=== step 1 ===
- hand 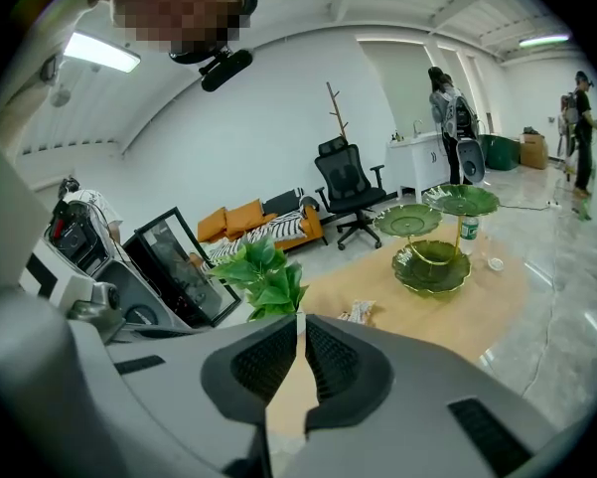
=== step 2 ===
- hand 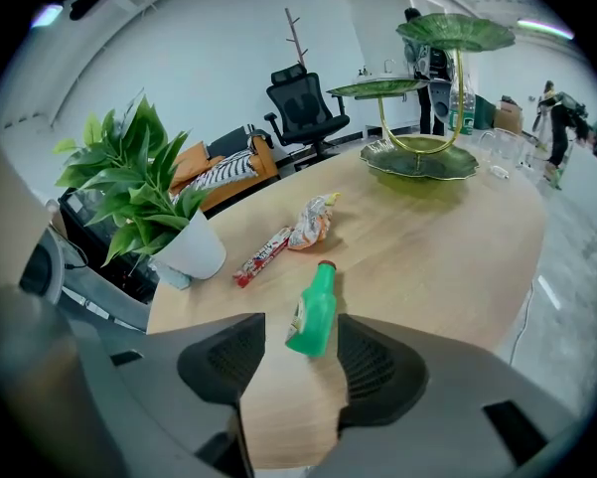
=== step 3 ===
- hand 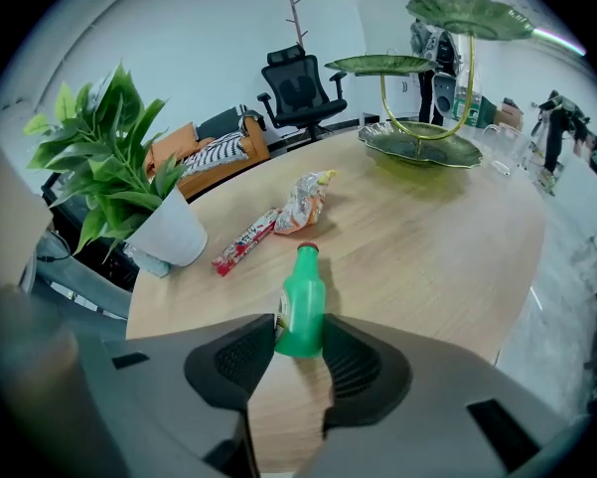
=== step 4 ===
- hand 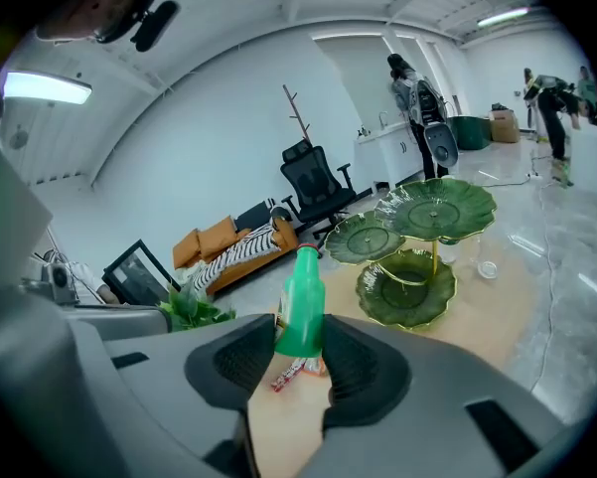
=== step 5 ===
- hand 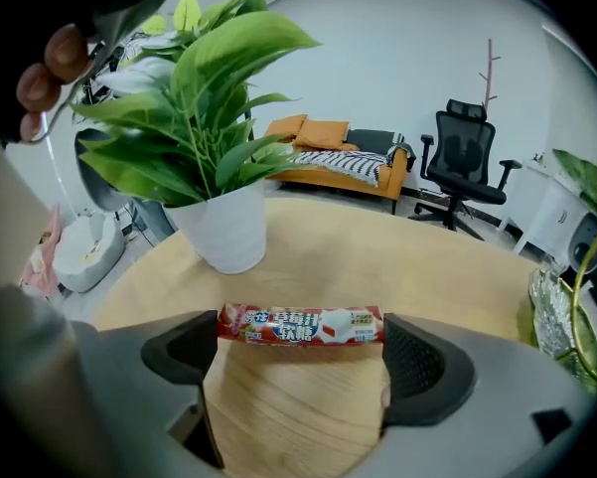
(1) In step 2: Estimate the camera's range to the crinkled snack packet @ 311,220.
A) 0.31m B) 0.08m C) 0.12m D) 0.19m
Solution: D
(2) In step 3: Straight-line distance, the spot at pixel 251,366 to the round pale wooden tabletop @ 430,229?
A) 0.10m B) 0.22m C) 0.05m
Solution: B
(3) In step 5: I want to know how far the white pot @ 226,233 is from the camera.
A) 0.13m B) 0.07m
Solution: A
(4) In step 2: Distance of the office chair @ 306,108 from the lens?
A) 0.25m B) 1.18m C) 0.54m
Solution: B
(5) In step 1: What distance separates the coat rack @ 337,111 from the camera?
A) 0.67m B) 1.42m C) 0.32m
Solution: B
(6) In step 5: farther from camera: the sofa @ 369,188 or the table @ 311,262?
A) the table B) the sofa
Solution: B
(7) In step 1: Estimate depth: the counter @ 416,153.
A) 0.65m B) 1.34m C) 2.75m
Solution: B
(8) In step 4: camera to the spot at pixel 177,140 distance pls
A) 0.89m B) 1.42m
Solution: B
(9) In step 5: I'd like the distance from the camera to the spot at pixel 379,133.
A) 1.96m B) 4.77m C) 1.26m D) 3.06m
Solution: C
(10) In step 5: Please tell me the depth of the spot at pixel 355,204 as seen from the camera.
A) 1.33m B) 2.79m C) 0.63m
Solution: A
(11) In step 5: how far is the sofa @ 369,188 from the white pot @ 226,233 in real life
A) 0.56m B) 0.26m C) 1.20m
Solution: C
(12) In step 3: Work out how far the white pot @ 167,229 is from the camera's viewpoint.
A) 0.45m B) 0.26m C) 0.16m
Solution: C
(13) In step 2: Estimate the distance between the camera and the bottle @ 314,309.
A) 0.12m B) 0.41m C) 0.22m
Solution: A
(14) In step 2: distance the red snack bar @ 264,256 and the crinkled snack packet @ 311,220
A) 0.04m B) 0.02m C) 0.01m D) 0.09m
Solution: D
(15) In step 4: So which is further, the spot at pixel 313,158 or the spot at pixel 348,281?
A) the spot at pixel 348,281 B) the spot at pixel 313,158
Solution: B
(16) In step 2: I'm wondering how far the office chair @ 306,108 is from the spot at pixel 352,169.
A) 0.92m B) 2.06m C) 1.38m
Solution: C
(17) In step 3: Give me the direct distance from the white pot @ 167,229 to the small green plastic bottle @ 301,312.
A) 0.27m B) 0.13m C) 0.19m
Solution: C
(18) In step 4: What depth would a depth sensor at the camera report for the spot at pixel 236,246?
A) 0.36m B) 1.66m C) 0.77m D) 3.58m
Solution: B
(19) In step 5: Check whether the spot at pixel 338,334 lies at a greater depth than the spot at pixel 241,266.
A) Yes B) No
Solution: B
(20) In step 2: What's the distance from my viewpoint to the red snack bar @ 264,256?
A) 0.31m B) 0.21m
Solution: B
